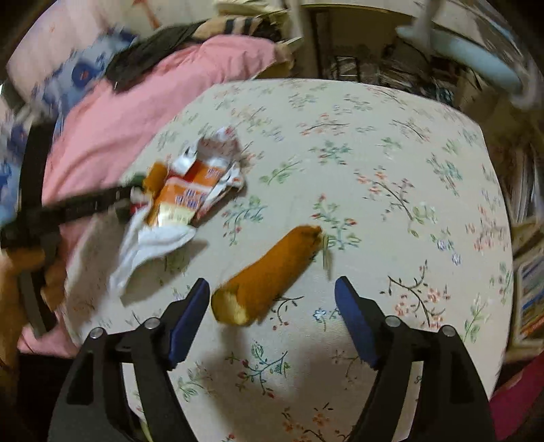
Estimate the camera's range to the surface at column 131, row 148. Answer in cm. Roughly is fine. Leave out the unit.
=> 28
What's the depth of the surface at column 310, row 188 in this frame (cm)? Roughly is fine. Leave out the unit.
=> 18
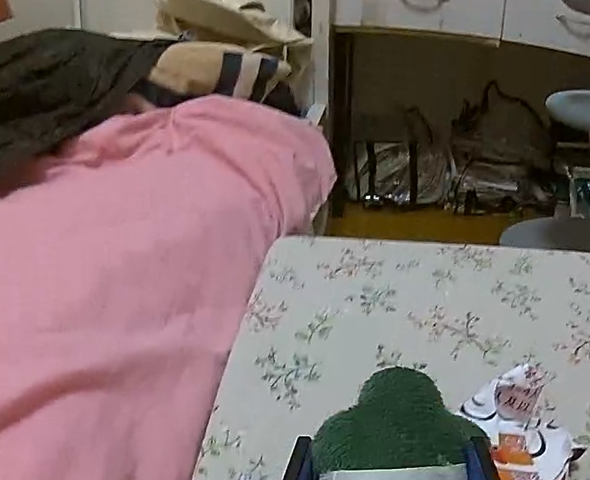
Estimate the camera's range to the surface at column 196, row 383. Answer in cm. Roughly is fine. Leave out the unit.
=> 31
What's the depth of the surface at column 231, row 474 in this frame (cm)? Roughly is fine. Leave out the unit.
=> 25
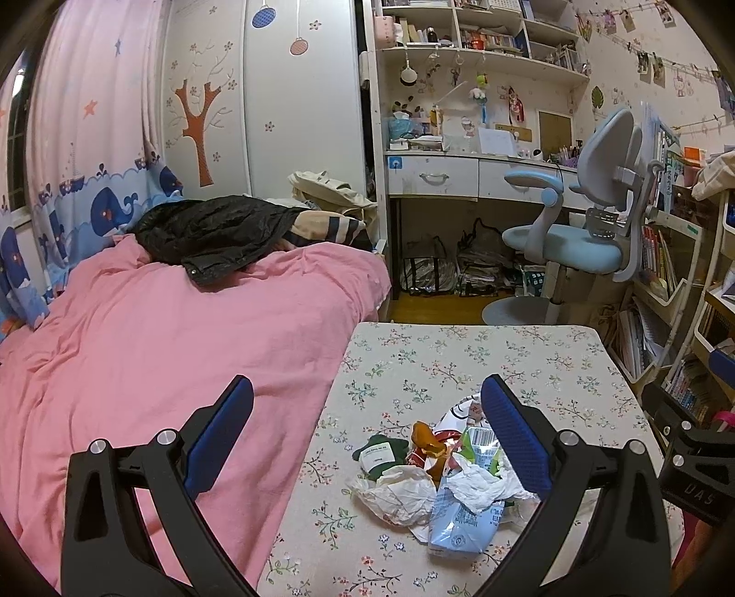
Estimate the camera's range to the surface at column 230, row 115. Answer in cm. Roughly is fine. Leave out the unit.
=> 107
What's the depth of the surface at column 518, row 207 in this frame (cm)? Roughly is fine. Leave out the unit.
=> 154
